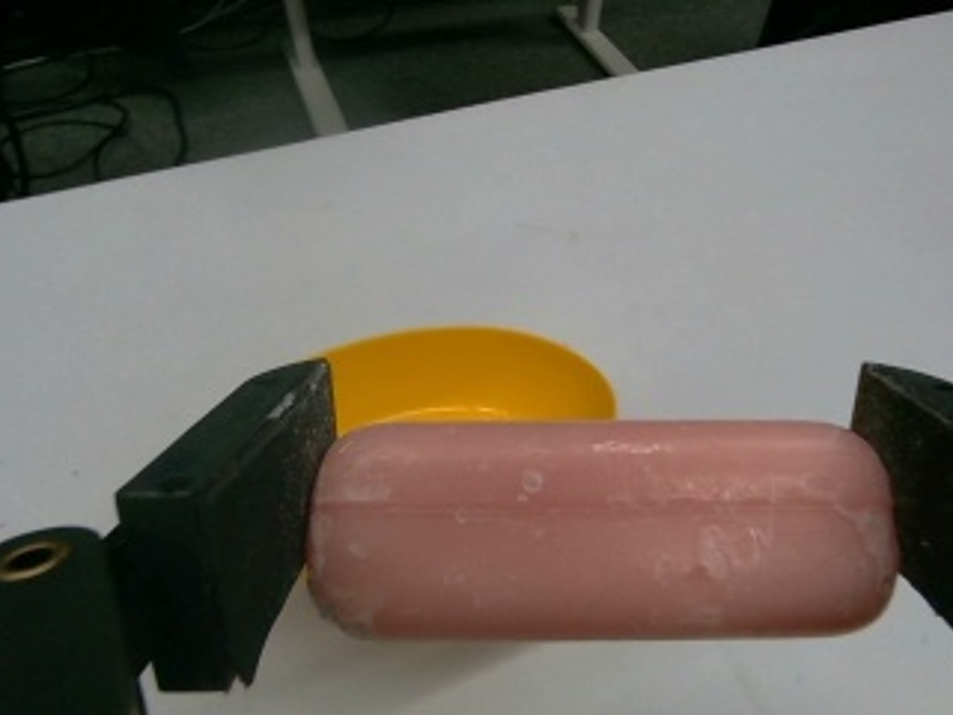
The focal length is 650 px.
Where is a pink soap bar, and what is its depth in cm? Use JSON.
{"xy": [501, 528], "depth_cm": 7.8}
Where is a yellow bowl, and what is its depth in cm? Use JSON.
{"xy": [433, 373], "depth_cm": 22.5}
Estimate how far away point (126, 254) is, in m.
0.30
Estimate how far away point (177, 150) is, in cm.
141.9
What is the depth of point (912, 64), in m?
0.47
